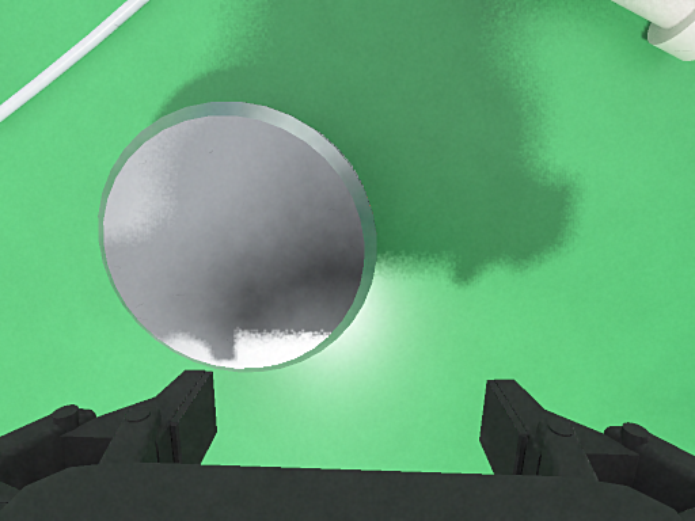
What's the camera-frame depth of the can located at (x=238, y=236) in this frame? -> About 11.3 cm
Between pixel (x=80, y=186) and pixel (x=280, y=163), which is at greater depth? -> Pixel (x=80, y=186)
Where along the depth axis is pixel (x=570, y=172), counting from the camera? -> About 14.2 cm
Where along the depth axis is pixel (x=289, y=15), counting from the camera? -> About 12.9 cm
